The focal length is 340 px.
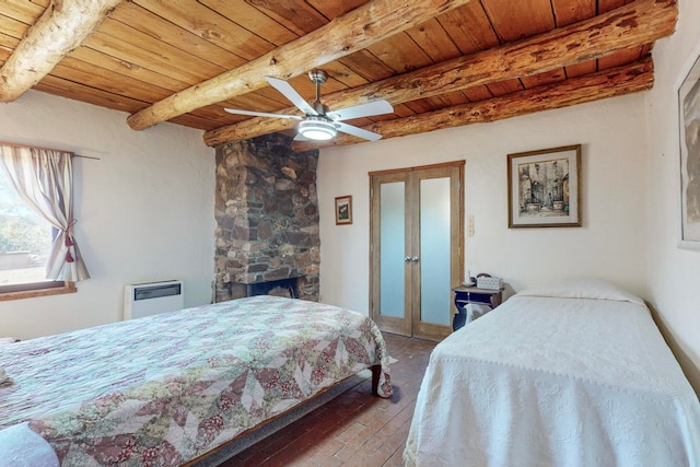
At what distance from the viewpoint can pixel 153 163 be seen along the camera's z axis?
3.92 meters

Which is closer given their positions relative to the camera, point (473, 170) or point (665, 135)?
point (665, 135)

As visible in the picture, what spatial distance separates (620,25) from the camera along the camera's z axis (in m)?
2.00

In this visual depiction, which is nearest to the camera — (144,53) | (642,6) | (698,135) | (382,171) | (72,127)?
(698,135)

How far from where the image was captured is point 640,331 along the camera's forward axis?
6.17ft

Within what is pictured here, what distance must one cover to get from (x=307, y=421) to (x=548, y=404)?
5.23 feet

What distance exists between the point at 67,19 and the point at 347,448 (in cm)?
293

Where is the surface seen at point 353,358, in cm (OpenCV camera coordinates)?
(3, 92, 250)

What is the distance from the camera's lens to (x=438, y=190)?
407cm

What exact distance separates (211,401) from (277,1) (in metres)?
2.16

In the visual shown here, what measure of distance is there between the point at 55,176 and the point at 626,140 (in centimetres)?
520

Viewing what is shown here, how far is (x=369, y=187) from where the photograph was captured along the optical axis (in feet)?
15.1

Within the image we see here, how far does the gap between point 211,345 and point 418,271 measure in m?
2.78

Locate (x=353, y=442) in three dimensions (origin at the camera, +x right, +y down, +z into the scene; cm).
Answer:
(2, 130, 211)

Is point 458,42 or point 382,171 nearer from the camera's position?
point 458,42

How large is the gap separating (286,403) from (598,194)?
10.5 ft

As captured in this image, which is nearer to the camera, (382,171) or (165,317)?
(165,317)

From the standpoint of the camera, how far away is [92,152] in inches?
136

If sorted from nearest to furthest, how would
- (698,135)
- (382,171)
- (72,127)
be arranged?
(698,135), (72,127), (382,171)

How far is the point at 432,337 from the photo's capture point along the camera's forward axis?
4.11 meters

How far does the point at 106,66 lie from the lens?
2.64 metres

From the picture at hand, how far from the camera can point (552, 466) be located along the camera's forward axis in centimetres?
133

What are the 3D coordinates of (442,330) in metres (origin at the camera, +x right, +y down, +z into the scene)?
(1.10, 1.16, 4.04)
